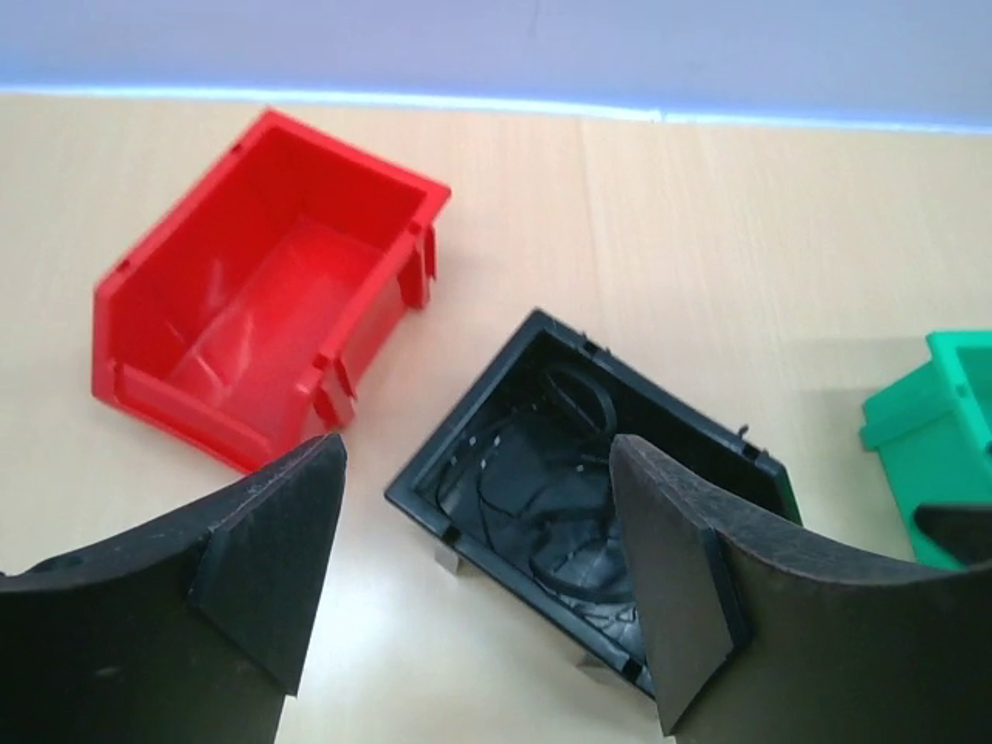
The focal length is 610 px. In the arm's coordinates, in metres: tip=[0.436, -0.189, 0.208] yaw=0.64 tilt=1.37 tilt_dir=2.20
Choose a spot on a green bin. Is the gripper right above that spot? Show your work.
Green bin: pixel (927, 425)
Spot straight below the gripper: (463, 547)
Gap right in the picture ≈ 0.248 m
Gap up in the picture ≈ 0.073 m
Picture right, in the arm's axes = (cos(yaw), sin(yaw)) = (cos(0.64), sin(0.64)) = (0.802, 0.597)
Picture up, in the arm's axes = (-sin(yaw), cos(yaw)) = (-0.597, 0.802)
Move = gap right × picture right + gap up × picture up = 0.248 × (0.802, 0.597) + 0.073 × (-0.597, 0.802) = (0.155, 0.207) m
Target = tip + move = (0.436, -0.189) + (0.155, 0.207) = (0.591, 0.018) m
Distance to move = √(0.155² + 0.207²) = 0.259 m
Lined up (within 0.02 m)? 0.259 ≥ 0.02, so no
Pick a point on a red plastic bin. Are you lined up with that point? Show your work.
Red plastic bin: pixel (242, 321)
Spot straight below the gripper: (463, 547)
Gap right in the picture ≈ -0.137 m
Gap up in the picture ≈ 0.148 m
Picture right, in the arm's axes = (cos(yaw), sin(yaw)) = (cos(0.64), sin(0.64)) = (0.802, 0.597)
Picture up, in the arm's axes = (-sin(yaw), cos(yaw)) = (-0.597, 0.802)
Move = gap right × picture right + gap up × picture up = -0.137 × (0.802, 0.597) + 0.148 × (-0.597, 0.802) = (-0.198, 0.037) m
Target = tip + move = (0.436, -0.189) + (-0.198, 0.037) = (0.238, -0.152) m
Distance to move = √((-0.198)² + 0.037²) = 0.201 m
Lined up (within 0.02 m)? 0.201 ≥ 0.02, so no
